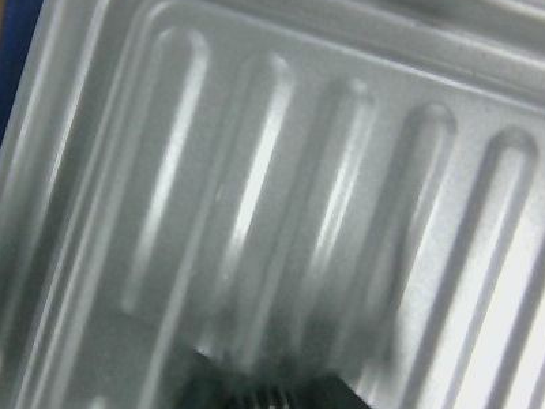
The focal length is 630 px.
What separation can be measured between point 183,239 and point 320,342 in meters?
0.041

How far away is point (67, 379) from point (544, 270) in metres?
0.117

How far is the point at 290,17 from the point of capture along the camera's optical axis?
147 millimetres

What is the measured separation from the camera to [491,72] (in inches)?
6.04

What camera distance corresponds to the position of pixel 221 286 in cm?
15.1

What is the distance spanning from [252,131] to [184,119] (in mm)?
16

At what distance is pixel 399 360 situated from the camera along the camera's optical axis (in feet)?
0.518

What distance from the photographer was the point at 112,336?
0.490 ft

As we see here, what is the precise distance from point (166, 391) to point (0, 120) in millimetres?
75

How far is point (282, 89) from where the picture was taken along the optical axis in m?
0.149

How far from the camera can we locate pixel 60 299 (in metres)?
0.147

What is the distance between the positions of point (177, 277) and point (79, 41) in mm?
59

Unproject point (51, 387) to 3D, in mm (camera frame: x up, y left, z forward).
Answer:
(-44, 53, 149)

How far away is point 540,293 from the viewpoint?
160mm

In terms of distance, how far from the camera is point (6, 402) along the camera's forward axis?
0.147 meters

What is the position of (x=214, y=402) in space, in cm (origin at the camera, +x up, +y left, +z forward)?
(-4.4, 1.3, 14.3)

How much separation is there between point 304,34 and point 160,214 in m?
0.054

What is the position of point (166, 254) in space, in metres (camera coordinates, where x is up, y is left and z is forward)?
(-0.012, 0.025, 0.149)
